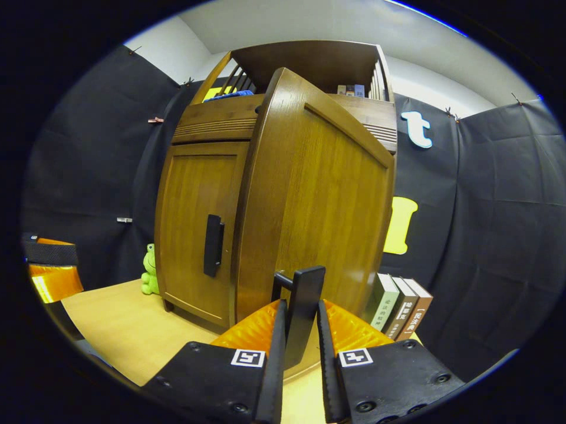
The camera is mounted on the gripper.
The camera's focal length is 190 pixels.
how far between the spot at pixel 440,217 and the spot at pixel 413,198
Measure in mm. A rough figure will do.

215

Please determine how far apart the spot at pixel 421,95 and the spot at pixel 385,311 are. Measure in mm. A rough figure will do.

1534

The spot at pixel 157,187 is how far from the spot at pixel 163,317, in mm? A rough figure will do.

842

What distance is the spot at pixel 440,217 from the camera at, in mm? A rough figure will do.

757

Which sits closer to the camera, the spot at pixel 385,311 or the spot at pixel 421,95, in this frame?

spot at pixel 385,311

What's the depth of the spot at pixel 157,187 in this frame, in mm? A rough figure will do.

960

